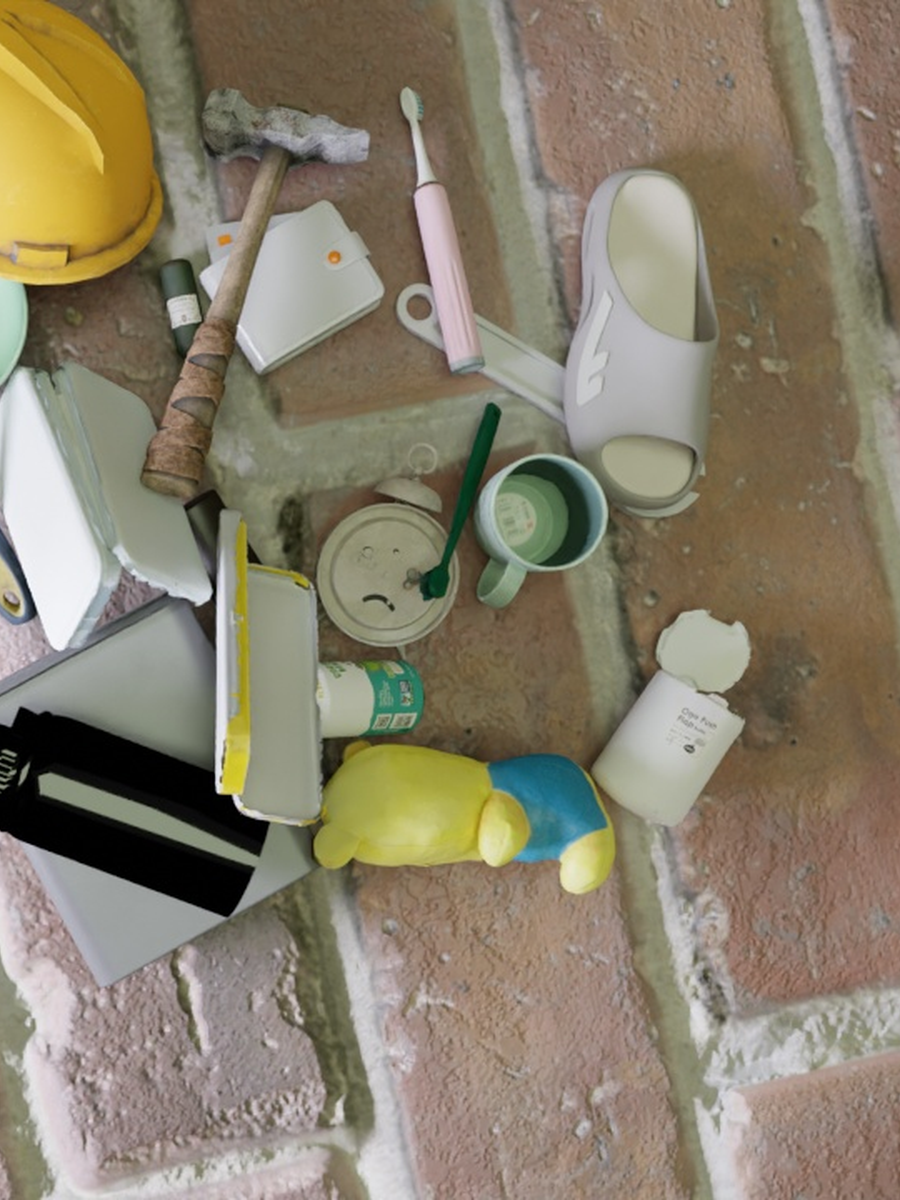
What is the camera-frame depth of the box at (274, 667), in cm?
102.0
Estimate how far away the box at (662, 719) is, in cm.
114.2
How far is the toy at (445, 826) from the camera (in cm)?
108.9
